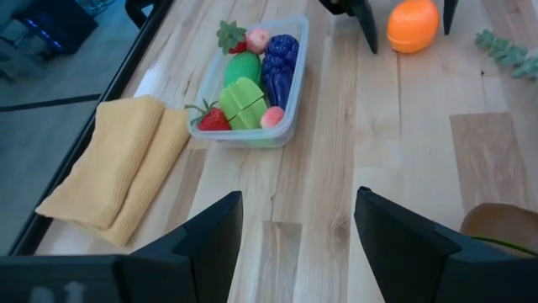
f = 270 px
### tell me up or down in the wrist image to point at the eggplant
up

### Find the left/right offset of the strawberry at (x=212, y=121) relative to the tips of the gripper. Answer in centimetres. Digits only. Positive means left.
+7.3

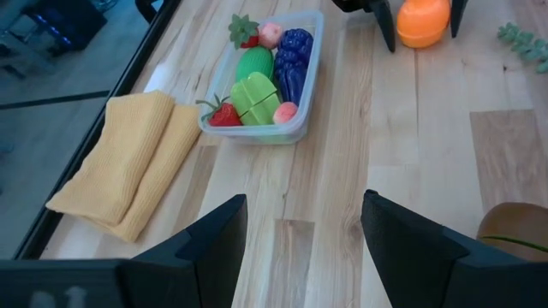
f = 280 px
### Find the left/right offset of the strawberry at (x=223, y=116) relative to the tips of the gripper. Answer in centimetres. Digits only. Use signs: + is left.
+6.5

